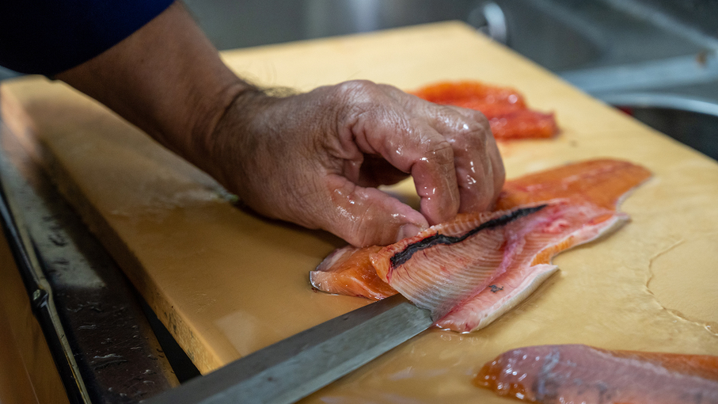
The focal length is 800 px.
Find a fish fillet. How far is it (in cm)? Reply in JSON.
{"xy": [493, 247], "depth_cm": 46.4}
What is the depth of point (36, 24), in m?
0.423
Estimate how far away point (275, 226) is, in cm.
49.1
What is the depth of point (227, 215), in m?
0.501
